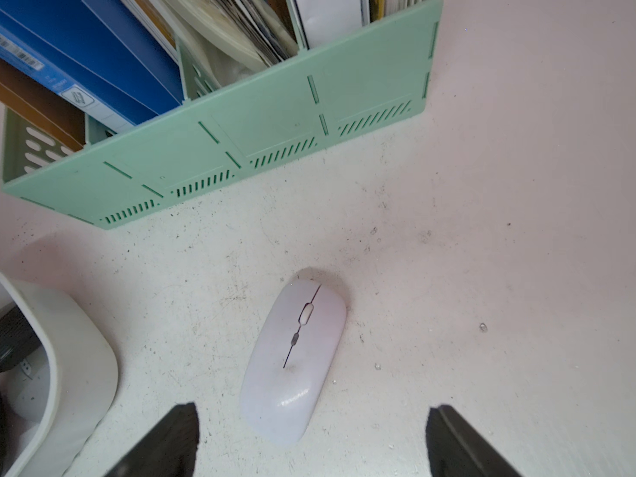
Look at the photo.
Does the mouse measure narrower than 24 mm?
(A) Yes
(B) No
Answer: B
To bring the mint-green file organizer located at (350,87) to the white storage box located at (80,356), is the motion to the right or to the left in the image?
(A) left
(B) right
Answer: A
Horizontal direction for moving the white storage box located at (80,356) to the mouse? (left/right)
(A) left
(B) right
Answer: B
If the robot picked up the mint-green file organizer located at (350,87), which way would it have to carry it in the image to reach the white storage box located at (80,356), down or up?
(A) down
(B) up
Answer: A
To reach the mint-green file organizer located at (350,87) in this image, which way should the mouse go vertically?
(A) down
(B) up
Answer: B
